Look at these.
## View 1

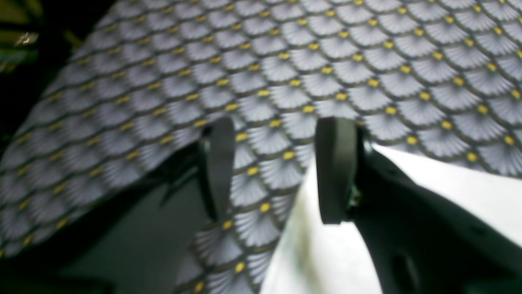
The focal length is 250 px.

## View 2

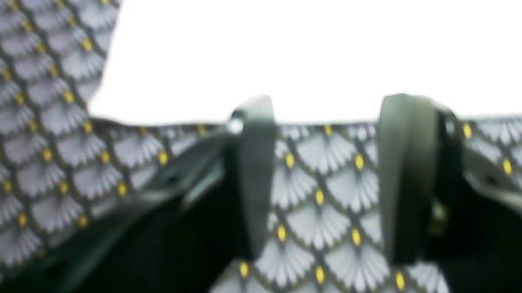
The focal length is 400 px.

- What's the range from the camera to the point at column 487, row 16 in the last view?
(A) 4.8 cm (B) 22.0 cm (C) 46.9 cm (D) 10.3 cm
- B
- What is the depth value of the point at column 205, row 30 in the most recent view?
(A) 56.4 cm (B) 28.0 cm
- B
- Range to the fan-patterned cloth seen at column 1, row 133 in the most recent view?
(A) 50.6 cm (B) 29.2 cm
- B
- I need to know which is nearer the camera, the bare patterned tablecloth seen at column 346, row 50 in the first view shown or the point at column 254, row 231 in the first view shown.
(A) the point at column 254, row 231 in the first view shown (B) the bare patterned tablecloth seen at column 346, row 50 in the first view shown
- A
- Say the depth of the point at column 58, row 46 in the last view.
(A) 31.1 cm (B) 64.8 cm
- A
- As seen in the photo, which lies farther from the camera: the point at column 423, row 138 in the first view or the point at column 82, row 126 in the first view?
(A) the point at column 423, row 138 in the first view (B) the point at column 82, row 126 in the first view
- B
